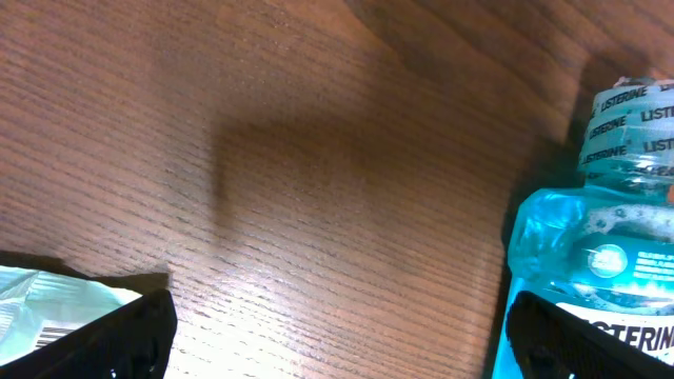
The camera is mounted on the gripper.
Poking the mouthwash bottle located at [591, 251] so it drifts toward the pale green packet located at [53, 303]: left or right side, as the camera sees it? -> right
If the gripper were directly over the mouthwash bottle located at [591, 251] but should be over the pale green packet located at [53, 303], which way should it shift to correct the error, right or left? -> left
